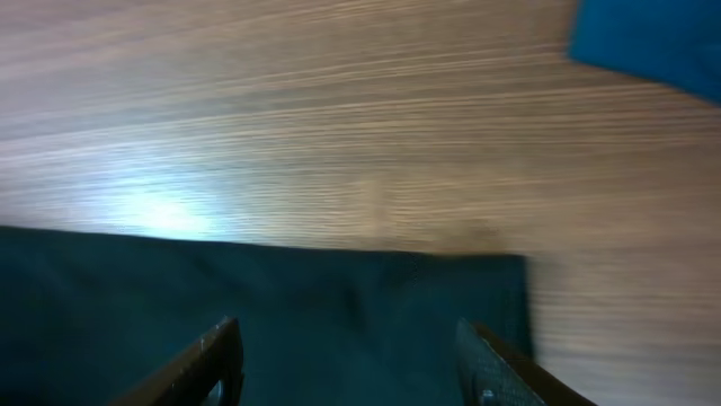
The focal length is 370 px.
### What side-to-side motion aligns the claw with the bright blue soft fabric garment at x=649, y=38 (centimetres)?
15.4 to the right

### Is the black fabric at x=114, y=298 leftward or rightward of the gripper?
left

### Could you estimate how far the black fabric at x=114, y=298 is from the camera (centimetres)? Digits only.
24.2

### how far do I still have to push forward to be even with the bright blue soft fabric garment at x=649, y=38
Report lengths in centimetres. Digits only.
13.9

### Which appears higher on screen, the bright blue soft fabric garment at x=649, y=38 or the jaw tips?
the bright blue soft fabric garment at x=649, y=38

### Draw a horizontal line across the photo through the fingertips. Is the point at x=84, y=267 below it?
no

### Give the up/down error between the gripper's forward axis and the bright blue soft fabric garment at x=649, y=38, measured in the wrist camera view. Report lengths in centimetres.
7.0 up

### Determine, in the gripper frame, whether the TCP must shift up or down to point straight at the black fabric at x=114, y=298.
down

